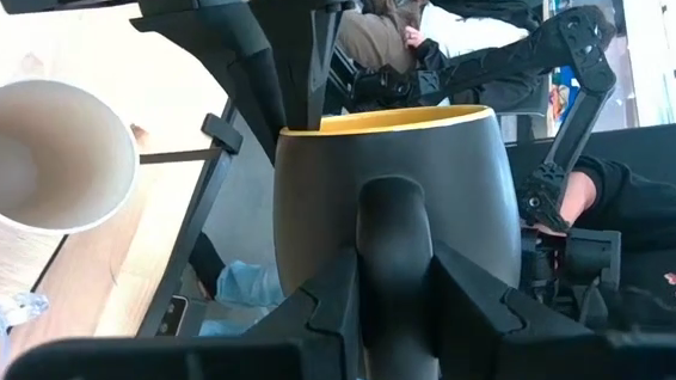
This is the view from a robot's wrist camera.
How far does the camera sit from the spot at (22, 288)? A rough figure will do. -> 11 inches.
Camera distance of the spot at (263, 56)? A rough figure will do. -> I'd say 6 inches.
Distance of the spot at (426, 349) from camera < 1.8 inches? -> No.
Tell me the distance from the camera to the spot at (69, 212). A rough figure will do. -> I'd say 9 inches.
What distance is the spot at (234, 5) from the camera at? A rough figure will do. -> Roughly 6 inches from the viewpoint.
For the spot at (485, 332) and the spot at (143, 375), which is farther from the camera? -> I'd go with the spot at (485, 332).
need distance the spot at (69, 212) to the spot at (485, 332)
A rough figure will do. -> It comes to 10 inches.
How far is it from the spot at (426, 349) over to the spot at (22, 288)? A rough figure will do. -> Approximately 12 inches.
